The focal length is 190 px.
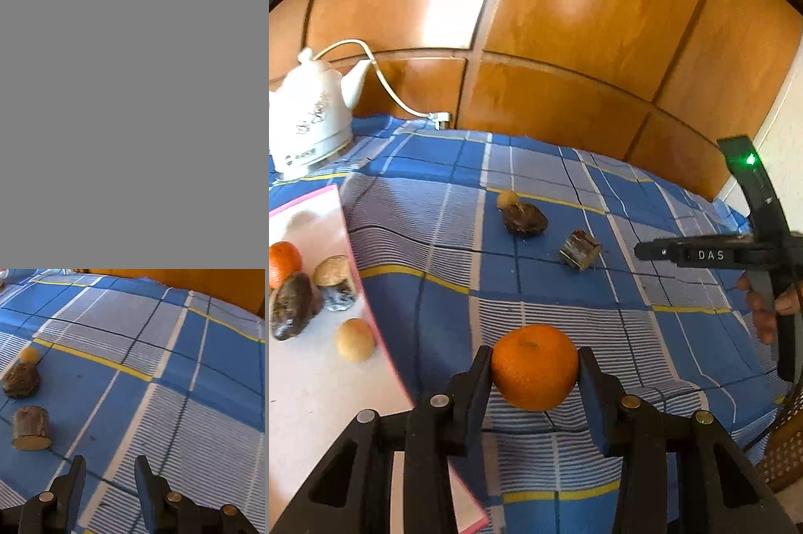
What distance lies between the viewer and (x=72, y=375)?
0.643ft

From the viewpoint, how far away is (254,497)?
0.453 ft

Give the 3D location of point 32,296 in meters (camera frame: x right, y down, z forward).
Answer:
(-0.180, -0.200, 0.281)

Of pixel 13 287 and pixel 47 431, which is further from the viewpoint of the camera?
pixel 13 287

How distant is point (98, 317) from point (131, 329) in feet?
0.174

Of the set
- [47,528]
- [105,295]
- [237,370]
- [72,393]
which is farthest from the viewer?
[105,295]

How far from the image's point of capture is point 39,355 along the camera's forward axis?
0.209 metres

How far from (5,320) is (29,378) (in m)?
0.175

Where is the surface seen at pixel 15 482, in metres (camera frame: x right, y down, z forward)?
(-0.104, 0.072, 0.135)

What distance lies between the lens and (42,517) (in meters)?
0.057

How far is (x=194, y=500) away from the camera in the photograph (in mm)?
138

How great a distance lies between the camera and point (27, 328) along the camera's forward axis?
234 mm

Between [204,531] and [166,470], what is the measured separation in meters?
0.087

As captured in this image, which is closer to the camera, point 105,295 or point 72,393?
point 72,393

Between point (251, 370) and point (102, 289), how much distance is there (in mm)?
266

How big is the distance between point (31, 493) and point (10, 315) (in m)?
0.284

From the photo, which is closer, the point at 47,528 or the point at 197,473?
the point at 47,528

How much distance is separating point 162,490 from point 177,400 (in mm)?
113

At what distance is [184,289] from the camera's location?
0.308 metres

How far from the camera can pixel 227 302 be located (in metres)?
0.303

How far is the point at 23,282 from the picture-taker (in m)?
0.335

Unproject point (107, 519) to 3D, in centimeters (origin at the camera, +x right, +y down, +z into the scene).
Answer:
(-1.7, 9.3, 12.8)

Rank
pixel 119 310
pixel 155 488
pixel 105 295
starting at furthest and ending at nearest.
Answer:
1. pixel 105 295
2. pixel 119 310
3. pixel 155 488
